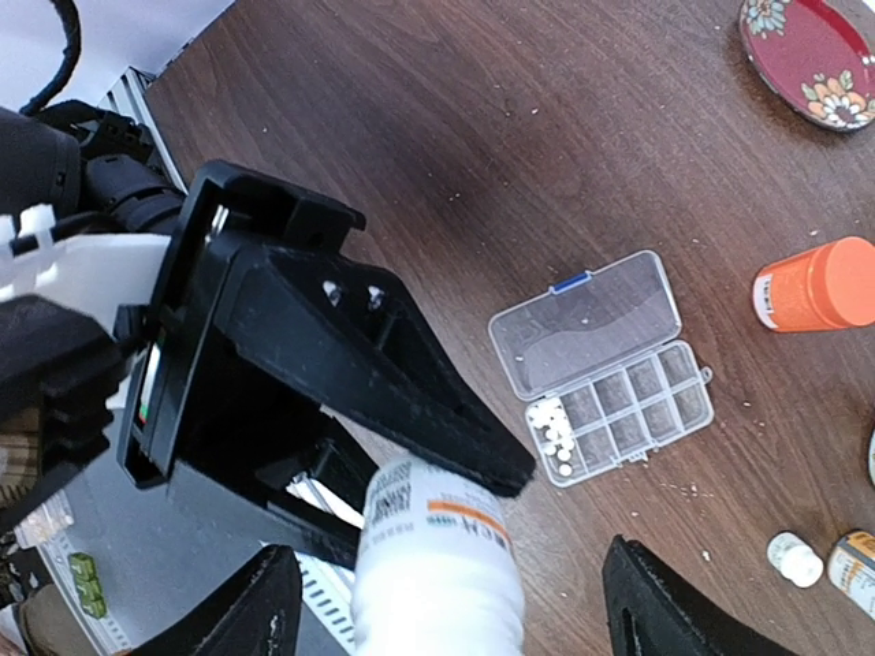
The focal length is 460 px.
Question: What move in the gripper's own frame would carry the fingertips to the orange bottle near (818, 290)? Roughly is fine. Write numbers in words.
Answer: Right: twenty-one centimetres, up: two centimetres and forward: thirteen centimetres

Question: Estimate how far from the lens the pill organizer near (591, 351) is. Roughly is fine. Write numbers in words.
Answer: Thirty-two centimetres

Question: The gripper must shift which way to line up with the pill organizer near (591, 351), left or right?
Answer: Right

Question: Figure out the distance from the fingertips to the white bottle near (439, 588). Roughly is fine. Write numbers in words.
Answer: Three centimetres

